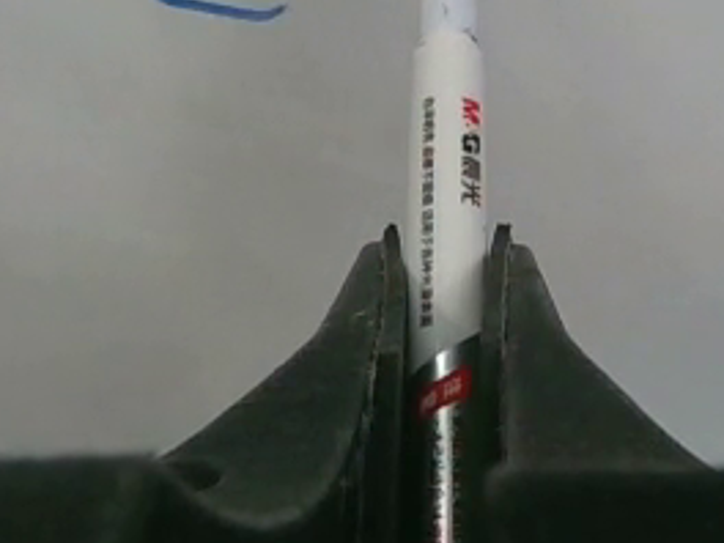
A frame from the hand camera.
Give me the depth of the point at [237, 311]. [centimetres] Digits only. 26.4
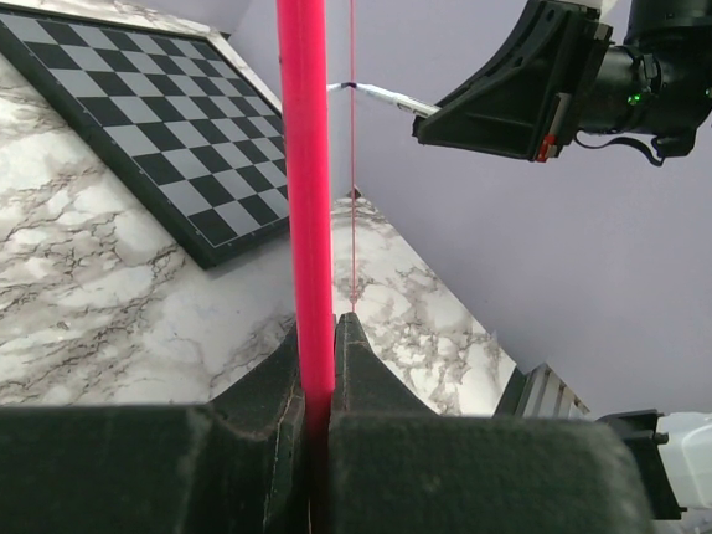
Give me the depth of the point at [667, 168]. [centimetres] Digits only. 59.9
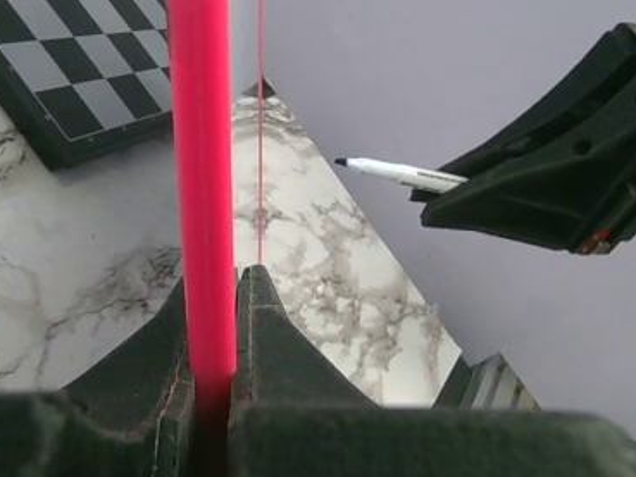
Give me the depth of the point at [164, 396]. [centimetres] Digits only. 7.9
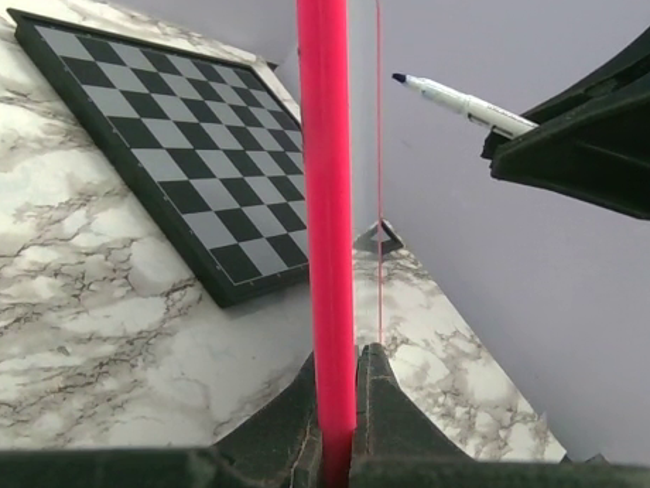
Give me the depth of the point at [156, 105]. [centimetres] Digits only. 53.1
